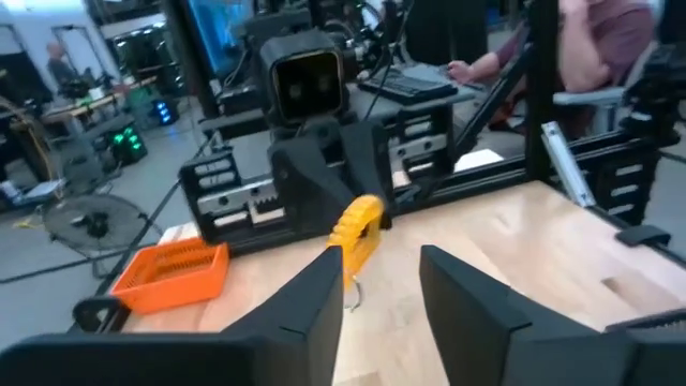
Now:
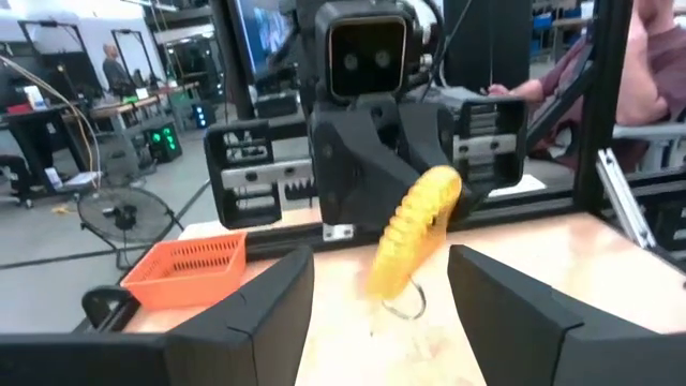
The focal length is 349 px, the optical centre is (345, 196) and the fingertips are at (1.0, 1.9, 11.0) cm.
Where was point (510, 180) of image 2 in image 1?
[446, 172]
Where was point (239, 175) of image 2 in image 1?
[213, 201]
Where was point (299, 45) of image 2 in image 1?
[253, 66]
